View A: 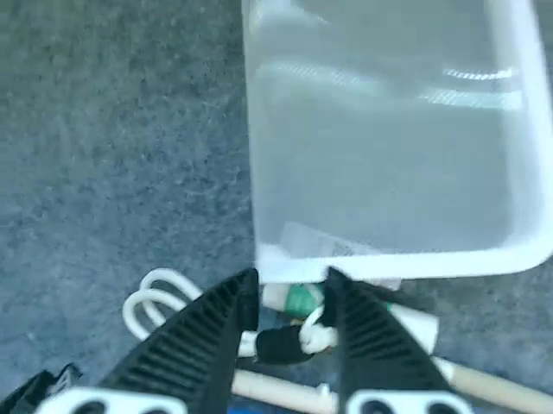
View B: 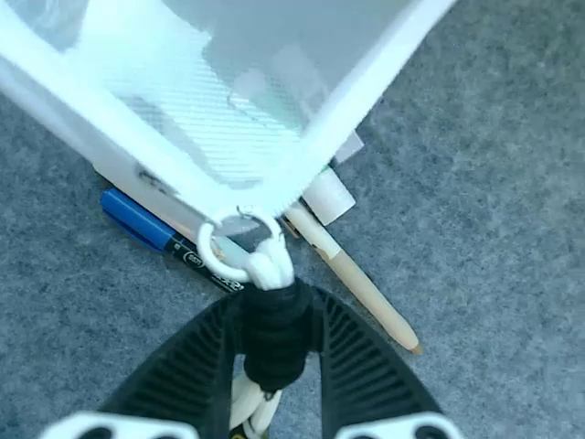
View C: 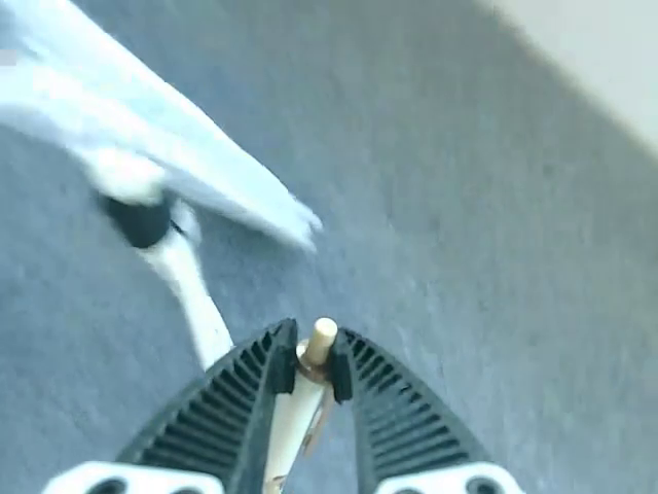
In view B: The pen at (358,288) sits twenty-one centimetres from the camera.
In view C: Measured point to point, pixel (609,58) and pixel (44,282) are forty-six centimetres apart.
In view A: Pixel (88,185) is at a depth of twenty-five centimetres.
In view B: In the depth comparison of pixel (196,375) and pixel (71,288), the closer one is pixel (196,375).
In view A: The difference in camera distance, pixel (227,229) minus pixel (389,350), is thirteen centimetres.
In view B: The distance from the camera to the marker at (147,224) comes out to twenty centimetres.
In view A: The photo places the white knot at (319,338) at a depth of eighteen centimetres.
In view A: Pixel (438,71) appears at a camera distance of nineteen centimetres.
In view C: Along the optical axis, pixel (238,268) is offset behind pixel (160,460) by twenty-three centimetres.
